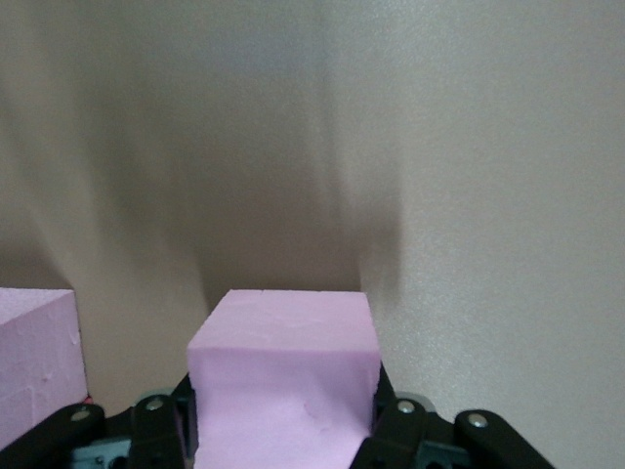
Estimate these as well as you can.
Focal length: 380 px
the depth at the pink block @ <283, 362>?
The pink block @ <283, 362> sits about 119 millimeters away.
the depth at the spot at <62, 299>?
The spot at <62, 299> sits about 188 millimeters away.
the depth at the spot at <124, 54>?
The spot at <124, 54> sits about 172 millimeters away.
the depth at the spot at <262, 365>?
The spot at <262, 365> sits about 119 millimeters away.
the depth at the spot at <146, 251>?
The spot at <146, 251> sits about 188 millimeters away.
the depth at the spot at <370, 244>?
The spot at <370, 244> sits about 178 millimeters away.
